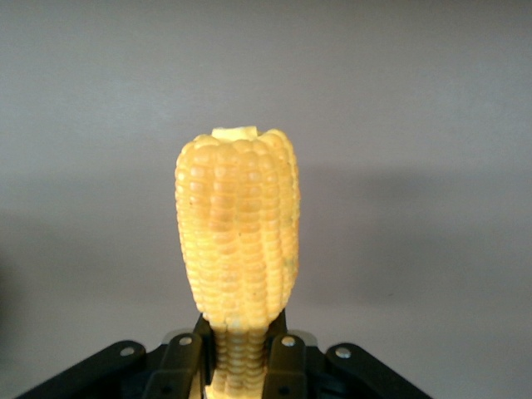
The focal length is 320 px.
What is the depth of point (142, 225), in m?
0.382
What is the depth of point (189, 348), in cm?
11.3
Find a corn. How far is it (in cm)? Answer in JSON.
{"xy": [237, 176], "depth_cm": 10.9}
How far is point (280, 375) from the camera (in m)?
0.093
